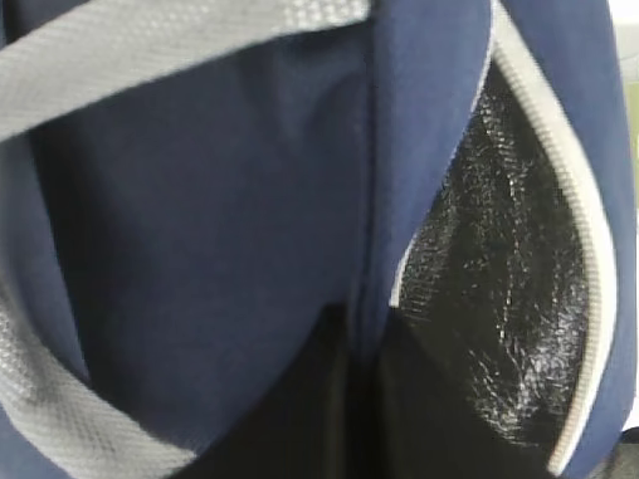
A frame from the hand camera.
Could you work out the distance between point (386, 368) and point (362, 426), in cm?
1.4 cm
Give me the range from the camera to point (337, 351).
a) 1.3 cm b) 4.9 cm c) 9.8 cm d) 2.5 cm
c
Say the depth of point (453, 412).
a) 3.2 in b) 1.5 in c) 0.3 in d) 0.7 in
a
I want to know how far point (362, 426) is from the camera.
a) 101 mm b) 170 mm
a
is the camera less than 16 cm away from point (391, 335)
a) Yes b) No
a
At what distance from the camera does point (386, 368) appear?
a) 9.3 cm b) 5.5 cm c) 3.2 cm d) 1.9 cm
a
